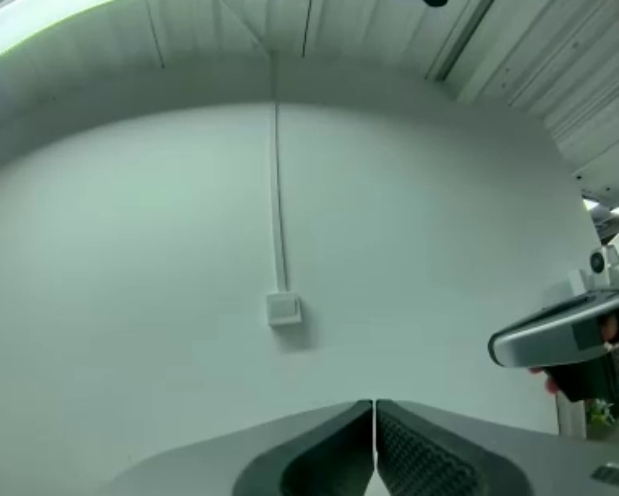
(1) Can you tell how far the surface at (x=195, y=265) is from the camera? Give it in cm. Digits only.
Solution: 72.6
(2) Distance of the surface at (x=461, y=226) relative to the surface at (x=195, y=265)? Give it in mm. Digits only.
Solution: 921
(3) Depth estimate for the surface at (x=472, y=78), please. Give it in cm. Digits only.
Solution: 100.7
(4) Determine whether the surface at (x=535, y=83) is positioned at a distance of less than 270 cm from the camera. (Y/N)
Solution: Y
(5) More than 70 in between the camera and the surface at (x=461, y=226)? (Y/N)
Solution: N
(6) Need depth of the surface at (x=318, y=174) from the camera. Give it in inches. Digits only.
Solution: 33.8
